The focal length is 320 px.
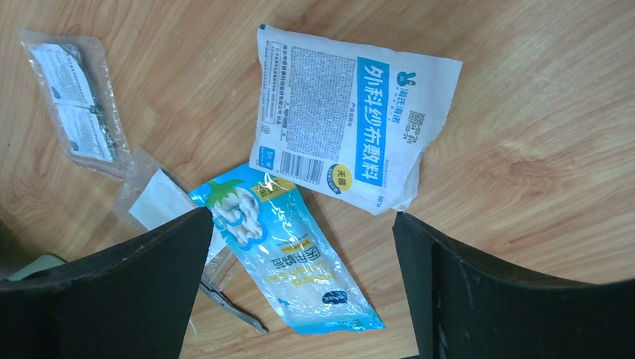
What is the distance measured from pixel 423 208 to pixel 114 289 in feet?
0.576

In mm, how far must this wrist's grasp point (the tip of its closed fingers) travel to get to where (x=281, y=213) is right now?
88

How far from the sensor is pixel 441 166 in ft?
0.624

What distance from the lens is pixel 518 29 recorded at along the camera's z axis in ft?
0.485

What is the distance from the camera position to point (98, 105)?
0.261 metres

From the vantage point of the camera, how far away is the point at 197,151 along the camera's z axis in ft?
0.837

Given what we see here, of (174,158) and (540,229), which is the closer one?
(540,229)

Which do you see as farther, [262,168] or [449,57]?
[262,168]

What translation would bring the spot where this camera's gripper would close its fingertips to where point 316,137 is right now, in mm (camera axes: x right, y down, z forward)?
(7, -42, 44)

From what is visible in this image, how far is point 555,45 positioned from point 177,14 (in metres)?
0.213

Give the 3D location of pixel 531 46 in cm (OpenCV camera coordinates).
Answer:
(10.2, -6.2, 14.9)

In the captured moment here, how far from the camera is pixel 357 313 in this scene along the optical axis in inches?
10.35

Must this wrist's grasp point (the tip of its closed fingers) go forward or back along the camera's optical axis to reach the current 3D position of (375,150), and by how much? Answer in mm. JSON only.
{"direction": "forward", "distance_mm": 36}

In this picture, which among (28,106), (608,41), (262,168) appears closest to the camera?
(608,41)

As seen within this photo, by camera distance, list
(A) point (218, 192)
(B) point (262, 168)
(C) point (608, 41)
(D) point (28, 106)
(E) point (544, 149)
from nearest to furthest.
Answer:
(C) point (608, 41), (E) point (544, 149), (B) point (262, 168), (A) point (218, 192), (D) point (28, 106)

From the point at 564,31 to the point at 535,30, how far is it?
0.037 ft

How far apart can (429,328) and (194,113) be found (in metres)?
0.210

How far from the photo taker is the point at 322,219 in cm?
24.1

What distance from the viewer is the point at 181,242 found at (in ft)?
0.378

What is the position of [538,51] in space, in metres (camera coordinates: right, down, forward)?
(0.105, -0.059, 0.149)

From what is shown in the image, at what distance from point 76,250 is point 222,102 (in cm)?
33.6

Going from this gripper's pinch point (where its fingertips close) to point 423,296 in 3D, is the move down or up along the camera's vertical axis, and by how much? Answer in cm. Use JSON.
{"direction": "down", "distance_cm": 2.2}

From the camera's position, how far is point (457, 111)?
17.3 cm

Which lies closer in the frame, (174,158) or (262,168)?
(262,168)

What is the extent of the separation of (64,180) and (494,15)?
41.3 centimetres

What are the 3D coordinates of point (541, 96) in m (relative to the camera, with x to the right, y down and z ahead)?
(0.111, -0.040, 0.156)

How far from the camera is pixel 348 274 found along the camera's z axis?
24.9 centimetres
